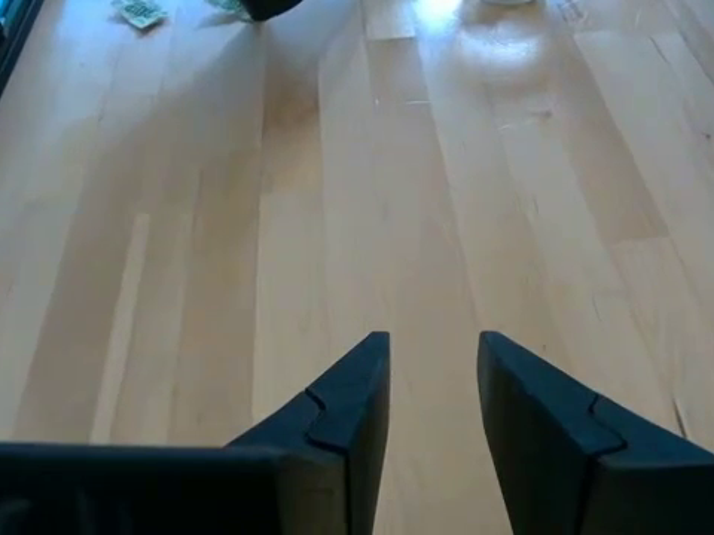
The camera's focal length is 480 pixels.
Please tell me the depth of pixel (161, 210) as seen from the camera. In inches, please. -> About 14.4 inches from the camera.
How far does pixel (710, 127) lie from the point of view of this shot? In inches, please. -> 14.3 inches, roughly.
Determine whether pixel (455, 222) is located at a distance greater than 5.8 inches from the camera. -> Yes.
